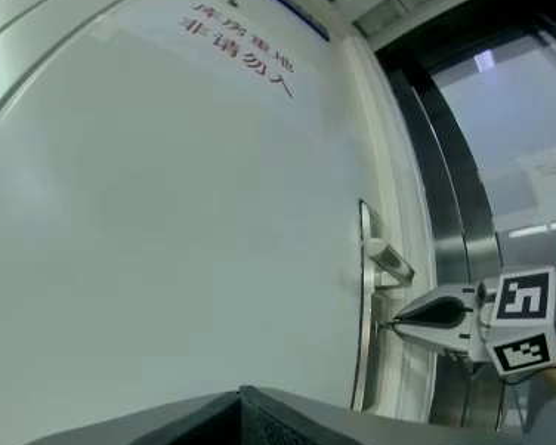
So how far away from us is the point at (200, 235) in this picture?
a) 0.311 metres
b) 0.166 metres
b
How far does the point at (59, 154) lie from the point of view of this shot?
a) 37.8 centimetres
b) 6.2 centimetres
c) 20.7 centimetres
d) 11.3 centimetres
d
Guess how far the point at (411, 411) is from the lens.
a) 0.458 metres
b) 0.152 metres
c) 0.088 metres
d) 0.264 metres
d
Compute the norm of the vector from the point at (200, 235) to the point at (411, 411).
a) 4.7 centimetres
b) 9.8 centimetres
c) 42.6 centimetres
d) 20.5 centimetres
c
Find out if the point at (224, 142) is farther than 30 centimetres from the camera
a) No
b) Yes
a
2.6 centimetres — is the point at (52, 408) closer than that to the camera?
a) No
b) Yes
a
